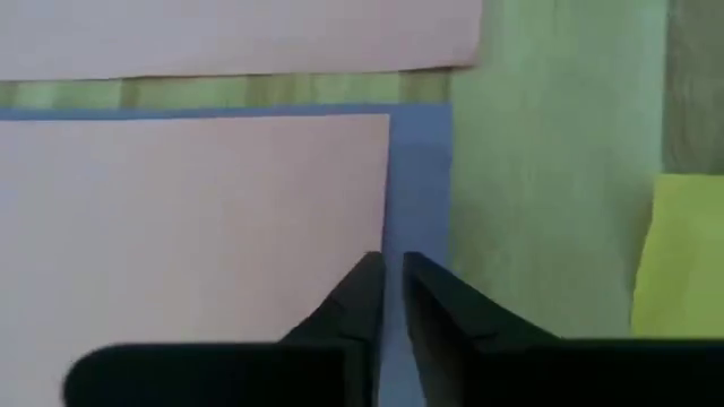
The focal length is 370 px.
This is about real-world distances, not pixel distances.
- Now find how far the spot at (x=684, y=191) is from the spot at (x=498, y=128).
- About 0.067 m
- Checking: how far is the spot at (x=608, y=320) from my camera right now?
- About 0.133 m
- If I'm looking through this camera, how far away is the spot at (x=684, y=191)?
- About 0.125 m
